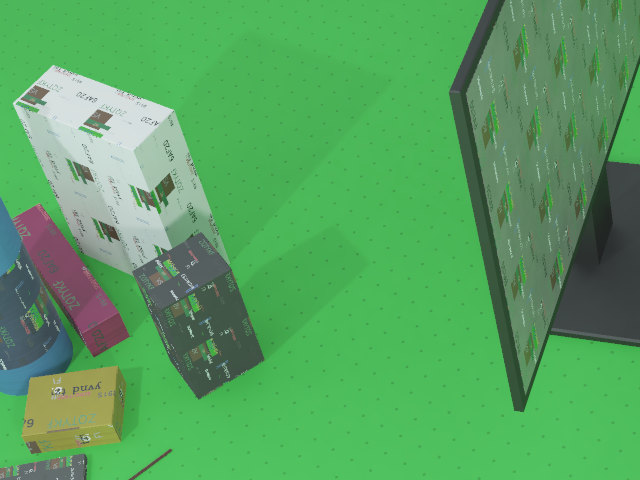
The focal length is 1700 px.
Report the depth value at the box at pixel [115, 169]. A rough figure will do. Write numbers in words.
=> five feet
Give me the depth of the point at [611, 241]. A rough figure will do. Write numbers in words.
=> five feet
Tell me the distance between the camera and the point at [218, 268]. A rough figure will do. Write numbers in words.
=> five feet
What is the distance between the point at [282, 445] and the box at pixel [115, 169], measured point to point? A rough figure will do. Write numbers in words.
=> one foot
